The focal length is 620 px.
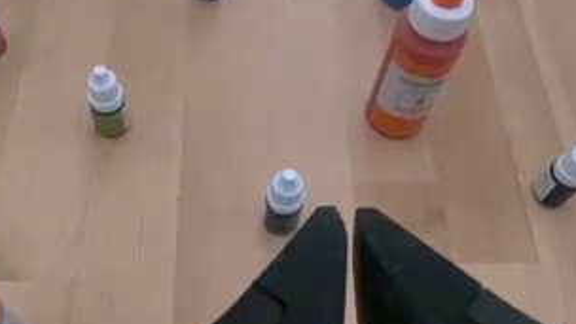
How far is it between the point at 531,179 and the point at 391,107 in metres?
0.093

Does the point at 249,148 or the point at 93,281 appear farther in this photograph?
the point at 249,148

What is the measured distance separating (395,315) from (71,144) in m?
0.283

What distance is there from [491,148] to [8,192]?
265 millimetres

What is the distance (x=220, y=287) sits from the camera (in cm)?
30.0

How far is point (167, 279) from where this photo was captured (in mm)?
299

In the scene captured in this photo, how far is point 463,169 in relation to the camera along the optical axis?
347mm

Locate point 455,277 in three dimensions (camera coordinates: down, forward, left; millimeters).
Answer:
(15, 80, -22)

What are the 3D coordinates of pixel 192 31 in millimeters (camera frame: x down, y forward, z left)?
(-81, 379, 59)

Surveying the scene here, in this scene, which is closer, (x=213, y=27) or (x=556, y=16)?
(x=213, y=27)

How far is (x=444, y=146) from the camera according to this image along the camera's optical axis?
35.3cm

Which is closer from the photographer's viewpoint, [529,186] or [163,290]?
[163,290]

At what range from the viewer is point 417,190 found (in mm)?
338

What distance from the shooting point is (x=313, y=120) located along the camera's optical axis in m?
0.355

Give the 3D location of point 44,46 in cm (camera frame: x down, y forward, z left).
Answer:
(-6.9, 36.2, 14.4)

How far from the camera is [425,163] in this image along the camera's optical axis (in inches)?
13.66

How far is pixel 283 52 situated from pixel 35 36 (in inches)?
5.88

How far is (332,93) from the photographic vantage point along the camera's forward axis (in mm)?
366

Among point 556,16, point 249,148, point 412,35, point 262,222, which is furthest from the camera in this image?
point 556,16

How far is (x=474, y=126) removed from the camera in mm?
363

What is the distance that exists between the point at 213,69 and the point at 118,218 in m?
0.108

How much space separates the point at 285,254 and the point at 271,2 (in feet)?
1.088

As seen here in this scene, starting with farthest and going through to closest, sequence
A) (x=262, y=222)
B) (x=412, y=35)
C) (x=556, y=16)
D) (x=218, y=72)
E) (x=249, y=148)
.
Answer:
(x=556, y=16) → (x=218, y=72) → (x=249, y=148) → (x=262, y=222) → (x=412, y=35)
